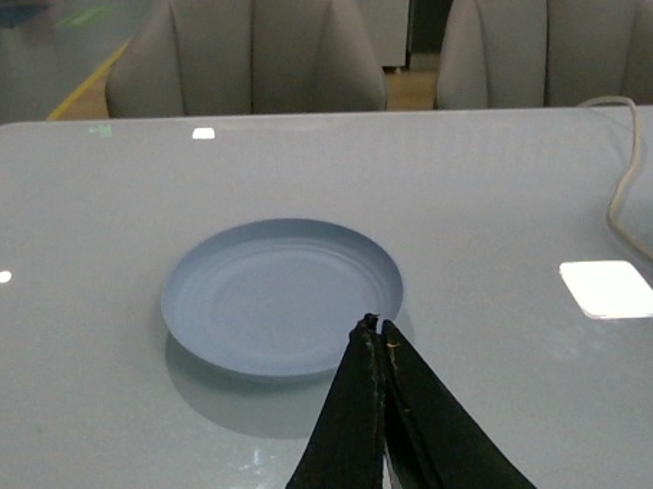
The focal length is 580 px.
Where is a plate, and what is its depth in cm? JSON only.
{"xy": [265, 301], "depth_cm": 48.5}
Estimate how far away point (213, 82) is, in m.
1.039
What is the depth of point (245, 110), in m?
1.064
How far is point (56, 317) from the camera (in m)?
0.478
